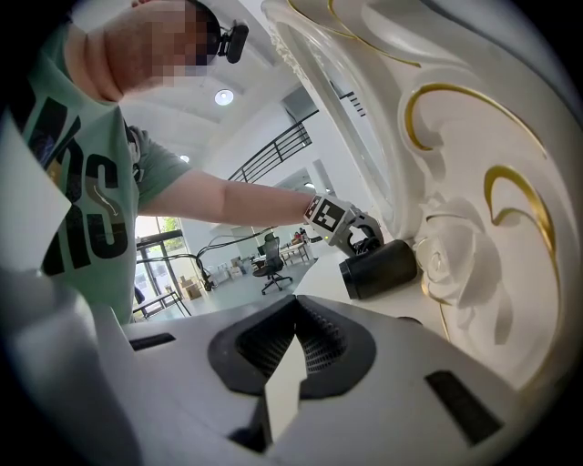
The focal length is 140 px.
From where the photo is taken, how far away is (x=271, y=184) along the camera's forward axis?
154.27 inches

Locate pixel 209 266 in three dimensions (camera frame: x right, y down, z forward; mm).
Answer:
(-3580, 1568, 5261)

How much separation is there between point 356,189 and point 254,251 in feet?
23.154

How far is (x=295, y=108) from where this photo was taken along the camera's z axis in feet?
13.594

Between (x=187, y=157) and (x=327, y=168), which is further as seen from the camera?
(x=187, y=157)

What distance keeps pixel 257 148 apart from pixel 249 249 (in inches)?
196.45

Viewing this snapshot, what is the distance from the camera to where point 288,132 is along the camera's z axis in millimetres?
3420

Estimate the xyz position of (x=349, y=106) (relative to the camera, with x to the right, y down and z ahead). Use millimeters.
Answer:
(565, -1262, 1071)

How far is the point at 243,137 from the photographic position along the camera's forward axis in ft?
13.586

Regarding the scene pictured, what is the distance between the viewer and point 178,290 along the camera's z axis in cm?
411.7

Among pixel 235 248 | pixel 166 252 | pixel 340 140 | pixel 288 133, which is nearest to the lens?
pixel 340 140

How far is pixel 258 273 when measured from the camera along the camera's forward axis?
258.9 cm

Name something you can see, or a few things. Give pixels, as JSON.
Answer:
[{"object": "dryer", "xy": [378, 268]}]

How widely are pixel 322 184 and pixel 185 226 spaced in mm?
5624

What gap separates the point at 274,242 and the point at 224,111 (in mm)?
5346

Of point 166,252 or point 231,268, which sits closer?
point 166,252

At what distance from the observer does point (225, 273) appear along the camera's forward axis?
5570mm

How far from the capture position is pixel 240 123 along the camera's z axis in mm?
4050
